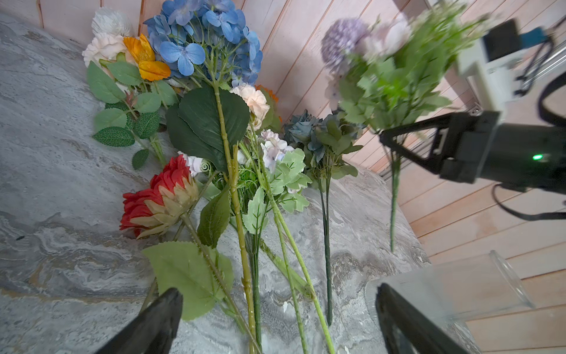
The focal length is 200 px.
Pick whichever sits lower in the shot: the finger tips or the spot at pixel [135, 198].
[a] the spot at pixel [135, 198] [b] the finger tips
[b]
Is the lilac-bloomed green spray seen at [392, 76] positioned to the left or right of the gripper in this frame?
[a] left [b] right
[b]
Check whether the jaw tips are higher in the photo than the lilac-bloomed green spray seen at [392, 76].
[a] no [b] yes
[a]
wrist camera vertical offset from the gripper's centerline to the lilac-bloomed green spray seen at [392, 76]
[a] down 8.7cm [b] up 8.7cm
[b]
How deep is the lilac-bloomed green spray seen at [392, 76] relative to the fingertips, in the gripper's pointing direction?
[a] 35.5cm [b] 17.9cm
[b]
